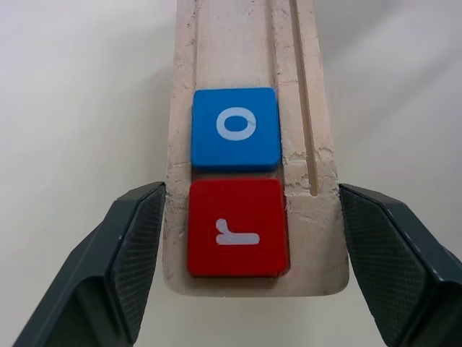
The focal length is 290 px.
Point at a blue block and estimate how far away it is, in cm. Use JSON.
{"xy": [236, 137], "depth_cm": 10.0}
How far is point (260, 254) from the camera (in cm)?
8.6
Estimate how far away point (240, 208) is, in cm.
9.2
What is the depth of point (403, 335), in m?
0.065
